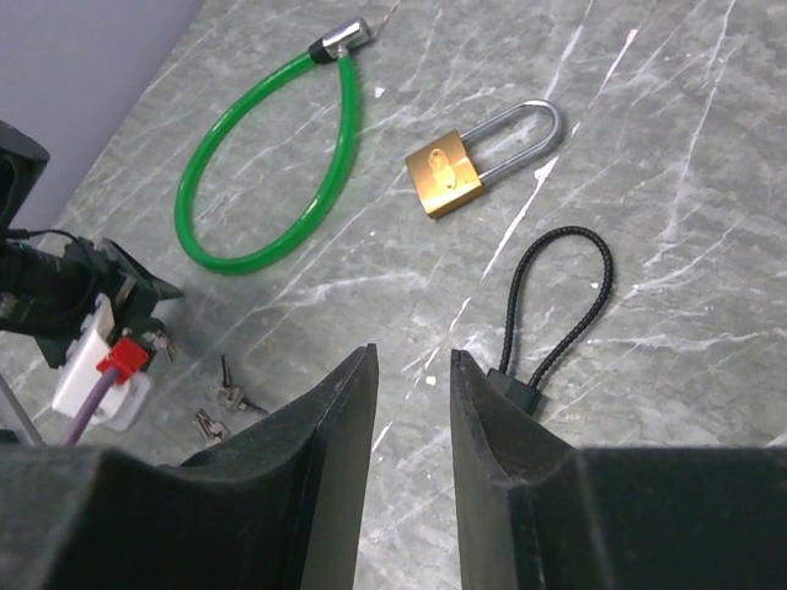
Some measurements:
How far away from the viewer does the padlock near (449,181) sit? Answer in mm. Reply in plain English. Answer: From where the picture was taken, the padlock near (449,181) is about 383 mm away.
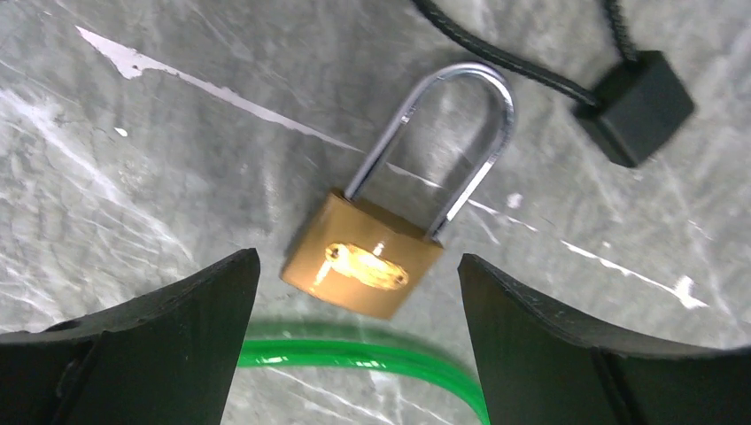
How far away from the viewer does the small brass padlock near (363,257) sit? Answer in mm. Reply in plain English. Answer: From where the picture was taken, the small brass padlock near (363,257) is about 158 mm away.
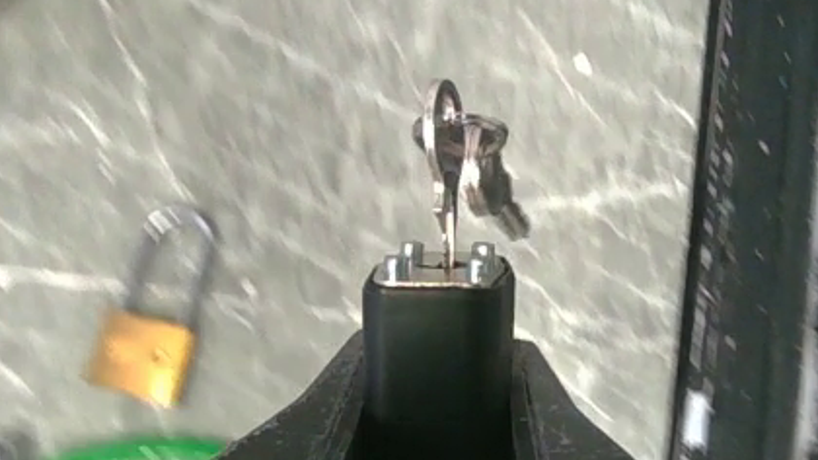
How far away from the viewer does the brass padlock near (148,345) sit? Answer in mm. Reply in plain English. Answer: From where the picture was taken, the brass padlock near (148,345) is about 492 mm away.
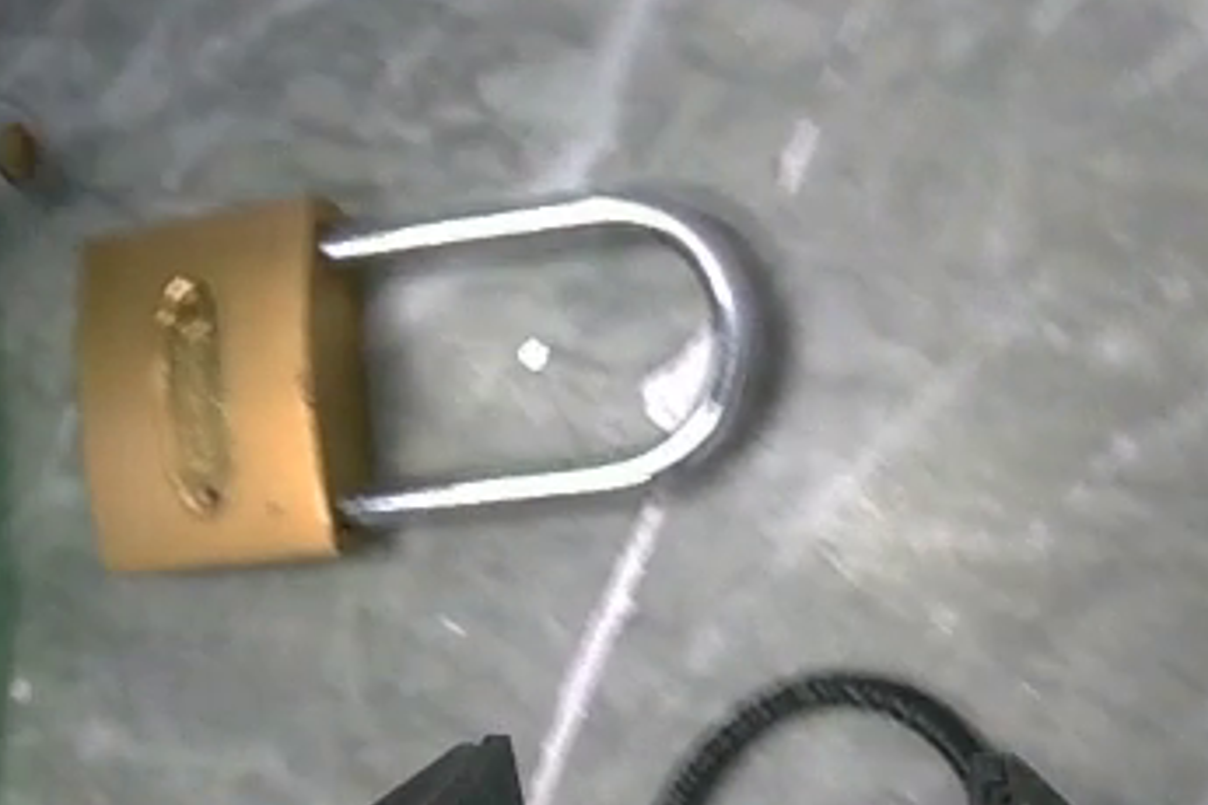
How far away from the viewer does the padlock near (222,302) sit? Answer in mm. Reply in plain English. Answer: From where the picture was taken, the padlock near (222,302) is about 238 mm away.
